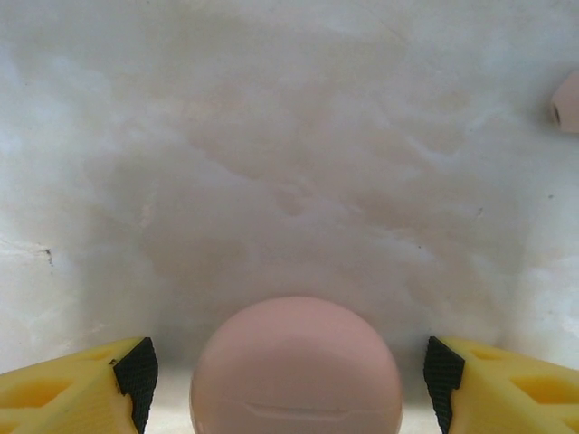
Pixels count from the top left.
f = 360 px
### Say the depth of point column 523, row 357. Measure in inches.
Around 3.0 inches.

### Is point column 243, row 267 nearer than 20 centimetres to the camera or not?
Yes

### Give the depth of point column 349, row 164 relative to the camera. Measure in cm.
About 8.1 centimetres.

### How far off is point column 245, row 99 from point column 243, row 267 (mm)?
That's roughly 39 millimetres.

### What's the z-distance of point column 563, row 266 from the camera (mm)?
Around 85 millimetres.

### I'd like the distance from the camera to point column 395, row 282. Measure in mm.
87 millimetres, roughly.

